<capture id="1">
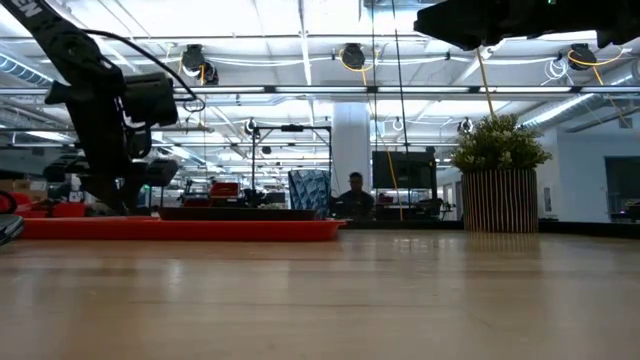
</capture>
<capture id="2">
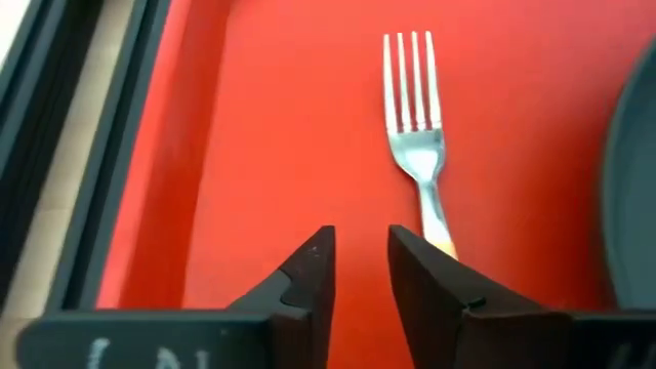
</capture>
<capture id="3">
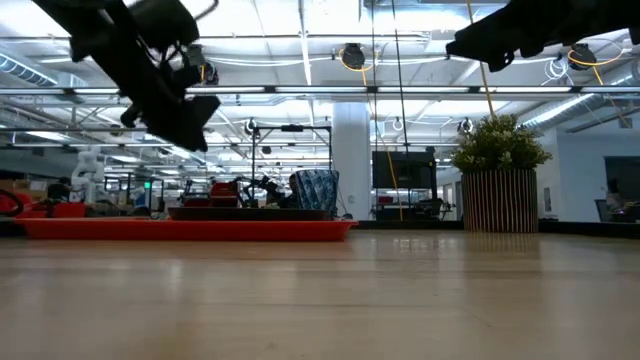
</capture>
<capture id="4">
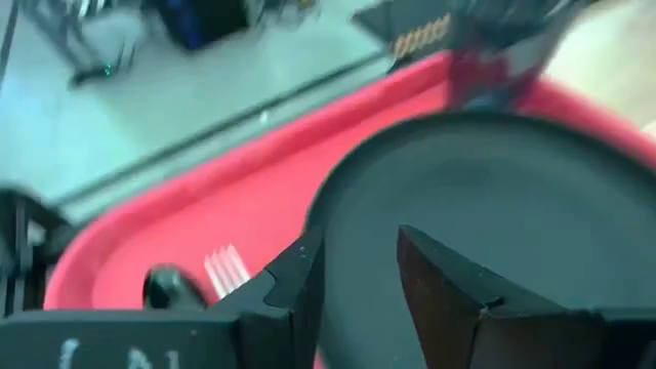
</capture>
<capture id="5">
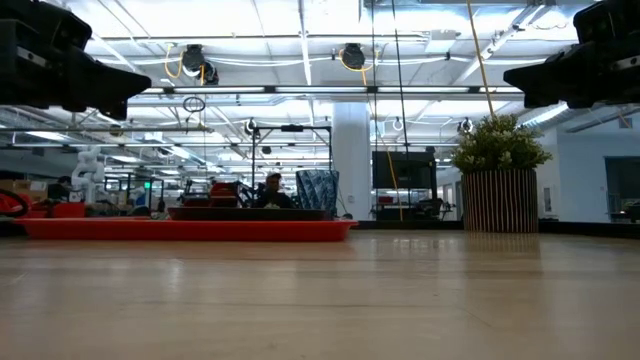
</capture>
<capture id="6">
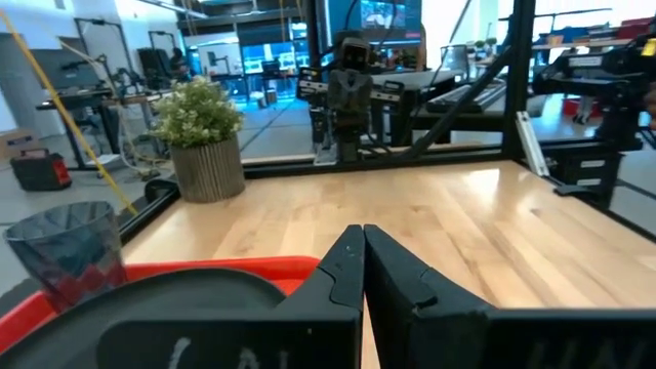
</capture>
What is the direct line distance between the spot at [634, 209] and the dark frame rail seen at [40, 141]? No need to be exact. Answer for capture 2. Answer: 10 inches.
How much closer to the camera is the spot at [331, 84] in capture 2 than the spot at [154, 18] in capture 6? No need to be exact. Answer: 188 inches.
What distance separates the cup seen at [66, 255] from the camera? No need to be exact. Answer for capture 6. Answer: 12 inches.
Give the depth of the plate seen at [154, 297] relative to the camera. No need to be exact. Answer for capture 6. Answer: 14 inches.
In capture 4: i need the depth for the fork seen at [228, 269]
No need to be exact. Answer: 10 inches.
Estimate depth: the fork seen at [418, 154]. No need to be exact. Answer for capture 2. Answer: 6 inches.
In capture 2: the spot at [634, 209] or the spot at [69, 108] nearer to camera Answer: The spot at [634, 209].
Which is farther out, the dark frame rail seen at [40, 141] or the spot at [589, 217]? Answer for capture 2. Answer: The dark frame rail seen at [40, 141].
